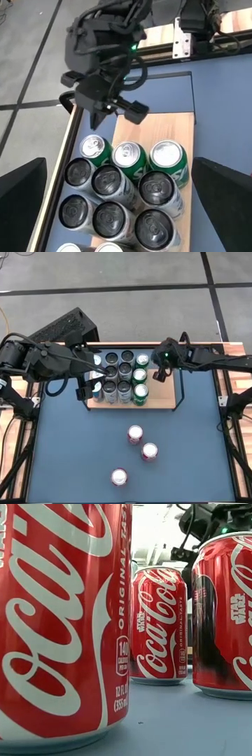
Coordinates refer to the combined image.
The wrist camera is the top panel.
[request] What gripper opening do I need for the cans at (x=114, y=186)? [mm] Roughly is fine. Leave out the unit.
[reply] 51
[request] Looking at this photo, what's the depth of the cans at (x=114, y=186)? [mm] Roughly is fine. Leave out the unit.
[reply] 372
